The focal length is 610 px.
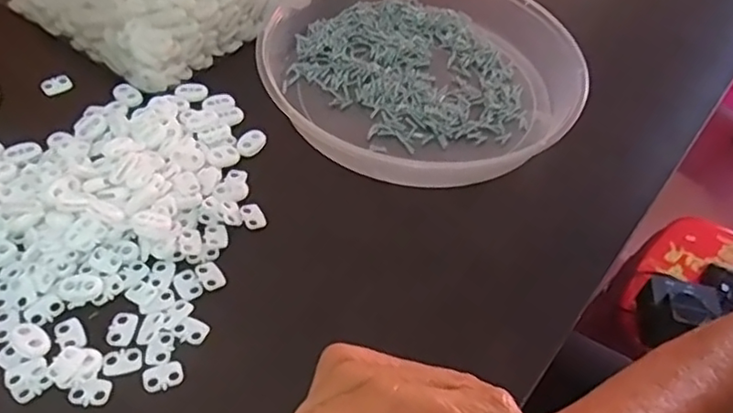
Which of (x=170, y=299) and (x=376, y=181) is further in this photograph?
(x=376, y=181)

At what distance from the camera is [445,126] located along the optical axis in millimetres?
440

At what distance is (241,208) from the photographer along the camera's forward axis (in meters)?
0.38

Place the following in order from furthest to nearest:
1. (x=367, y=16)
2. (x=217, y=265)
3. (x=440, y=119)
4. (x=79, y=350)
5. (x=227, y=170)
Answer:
(x=367, y=16), (x=440, y=119), (x=227, y=170), (x=217, y=265), (x=79, y=350)

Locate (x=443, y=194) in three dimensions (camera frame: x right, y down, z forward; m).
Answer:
(0.051, -0.008, 0.400)

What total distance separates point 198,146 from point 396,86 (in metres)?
0.15

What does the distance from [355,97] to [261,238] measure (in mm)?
144

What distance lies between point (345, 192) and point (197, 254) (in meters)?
0.10

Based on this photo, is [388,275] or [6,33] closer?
[388,275]

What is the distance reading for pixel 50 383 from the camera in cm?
30.3

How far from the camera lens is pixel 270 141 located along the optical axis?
1.381 feet

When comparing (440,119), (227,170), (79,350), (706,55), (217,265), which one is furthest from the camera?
(706,55)

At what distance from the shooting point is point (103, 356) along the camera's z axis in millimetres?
314

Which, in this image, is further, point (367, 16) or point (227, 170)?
point (367, 16)

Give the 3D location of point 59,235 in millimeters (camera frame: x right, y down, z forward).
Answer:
(-169, 16, 345)

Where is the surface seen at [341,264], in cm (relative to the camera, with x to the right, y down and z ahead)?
(-1.5, 3.5, 36.9)

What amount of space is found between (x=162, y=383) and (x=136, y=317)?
4.1 centimetres

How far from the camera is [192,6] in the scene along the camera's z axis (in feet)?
1.40

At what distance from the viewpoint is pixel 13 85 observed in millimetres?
436

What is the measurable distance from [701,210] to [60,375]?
156.3cm

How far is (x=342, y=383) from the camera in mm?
223

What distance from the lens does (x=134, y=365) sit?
0.31 metres
